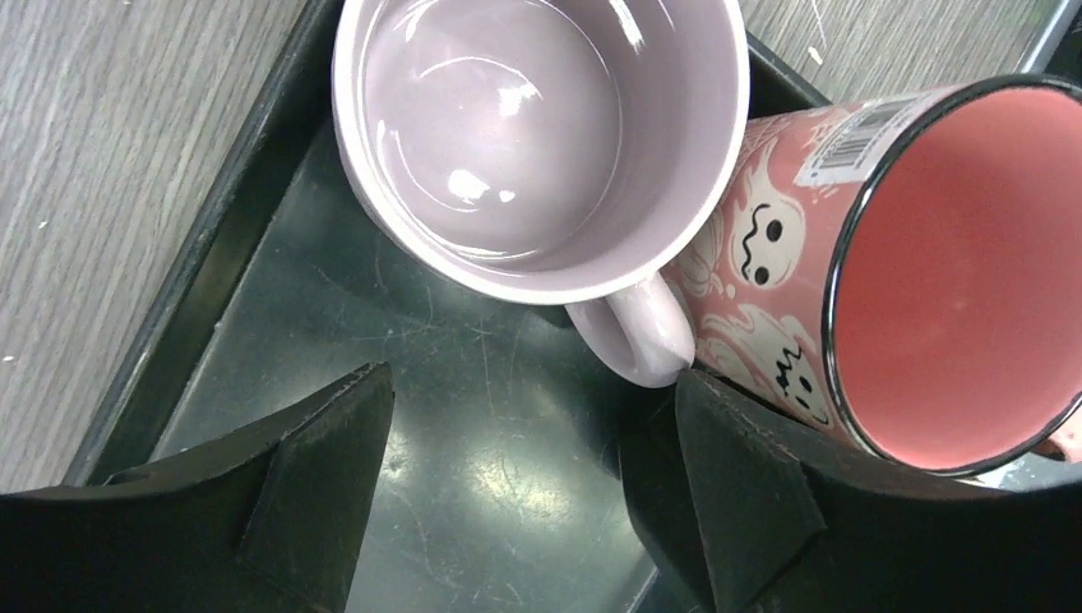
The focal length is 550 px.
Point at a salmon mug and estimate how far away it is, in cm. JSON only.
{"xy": [542, 115], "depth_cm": 17.1}
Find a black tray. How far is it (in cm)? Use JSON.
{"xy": [295, 299], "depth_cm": 19.0}
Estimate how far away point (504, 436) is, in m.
0.222
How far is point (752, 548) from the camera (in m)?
0.094
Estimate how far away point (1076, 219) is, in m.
0.127
